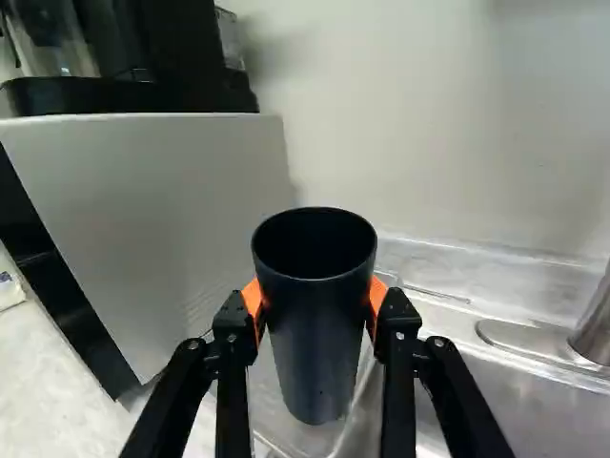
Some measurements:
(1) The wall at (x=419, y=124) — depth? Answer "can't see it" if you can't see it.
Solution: 36.6 cm
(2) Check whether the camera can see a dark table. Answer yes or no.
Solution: no
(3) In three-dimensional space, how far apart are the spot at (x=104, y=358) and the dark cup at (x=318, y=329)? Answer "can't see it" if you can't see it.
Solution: 26.3 cm
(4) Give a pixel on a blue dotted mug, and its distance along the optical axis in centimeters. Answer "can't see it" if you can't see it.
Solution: can't see it
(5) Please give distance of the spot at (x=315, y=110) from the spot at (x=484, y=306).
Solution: 46.6 cm
